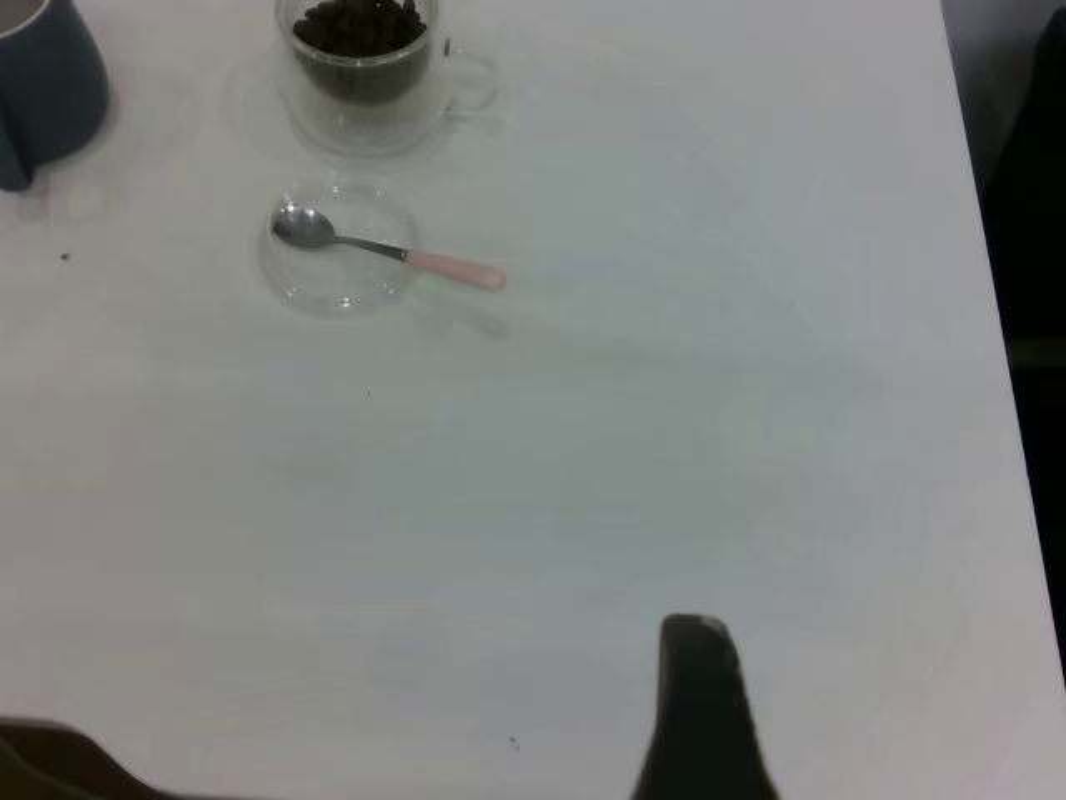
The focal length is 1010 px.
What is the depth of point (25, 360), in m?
0.517
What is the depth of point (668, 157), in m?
0.603
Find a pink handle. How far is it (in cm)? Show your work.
Location: (460, 270)
Opposite edges: (407, 257), (505, 282)
Span in the image = sqrt((505 - 407)^2 + (282 - 257)^2) = 101 px
True span: about 5.6 cm
Distance from the camera = focal length * true span / span in the image = 1010 * 5.6 / 101 = 56.0 cm
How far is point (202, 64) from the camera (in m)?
0.618
